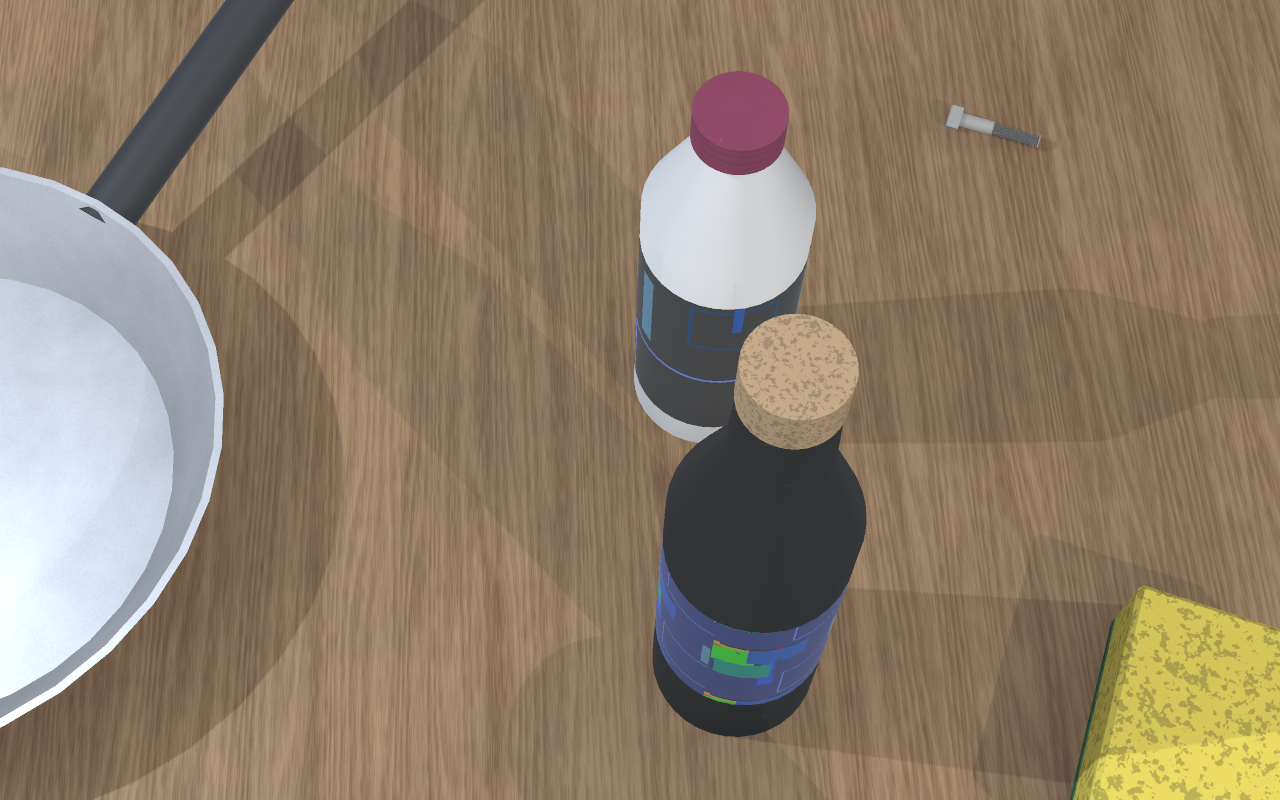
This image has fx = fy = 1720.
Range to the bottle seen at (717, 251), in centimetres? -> I'd say 55.5 cm.
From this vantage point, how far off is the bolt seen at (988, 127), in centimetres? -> That's 73.5 cm.
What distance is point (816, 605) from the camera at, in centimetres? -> Roughly 50.8 cm.
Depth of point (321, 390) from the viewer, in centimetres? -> Depth: 68.0 cm.
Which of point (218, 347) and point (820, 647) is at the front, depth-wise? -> Point (820, 647), I think.
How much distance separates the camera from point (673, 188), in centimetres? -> Around 55.5 cm.
